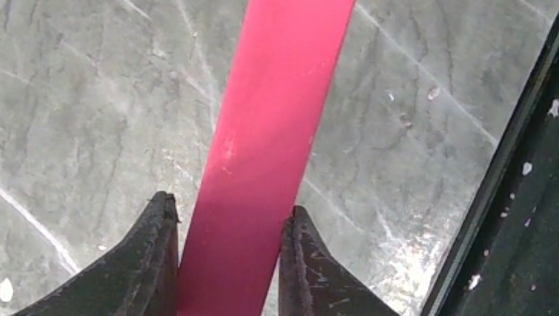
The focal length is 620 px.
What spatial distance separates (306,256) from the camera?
0.356 ft

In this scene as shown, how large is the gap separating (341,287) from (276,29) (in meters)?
0.054

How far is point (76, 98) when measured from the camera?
201 mm

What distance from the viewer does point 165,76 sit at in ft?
0.653

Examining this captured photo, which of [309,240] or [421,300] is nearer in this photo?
[309,240]

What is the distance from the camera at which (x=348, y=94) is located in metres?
0.198

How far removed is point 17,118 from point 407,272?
0.455ft

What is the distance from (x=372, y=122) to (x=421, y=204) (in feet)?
0.103

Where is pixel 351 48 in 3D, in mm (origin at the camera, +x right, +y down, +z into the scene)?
(23, -35, 196)

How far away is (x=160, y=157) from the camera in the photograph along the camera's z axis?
203mm

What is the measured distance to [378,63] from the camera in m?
0.197

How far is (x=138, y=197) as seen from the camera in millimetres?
206

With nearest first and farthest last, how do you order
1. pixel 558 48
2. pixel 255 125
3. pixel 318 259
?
pixel 318 259 → pixel 255 125 → pixel 558 48

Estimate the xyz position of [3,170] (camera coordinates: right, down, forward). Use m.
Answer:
(-0.093, 0.004, 0.206)

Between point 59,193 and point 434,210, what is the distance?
12.4 centimetres

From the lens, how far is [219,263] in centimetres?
13.6

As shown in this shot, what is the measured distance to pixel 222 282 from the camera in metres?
0.137

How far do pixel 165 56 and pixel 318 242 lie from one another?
0.346 ft

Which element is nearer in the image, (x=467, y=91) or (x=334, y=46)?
(x=334, y=46)

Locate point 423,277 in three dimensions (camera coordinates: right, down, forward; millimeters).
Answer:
(47, 40, 208)

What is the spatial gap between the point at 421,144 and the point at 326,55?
8.7cm

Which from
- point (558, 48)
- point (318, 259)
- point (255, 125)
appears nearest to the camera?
point (318, 259)

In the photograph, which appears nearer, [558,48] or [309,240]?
[309,240]
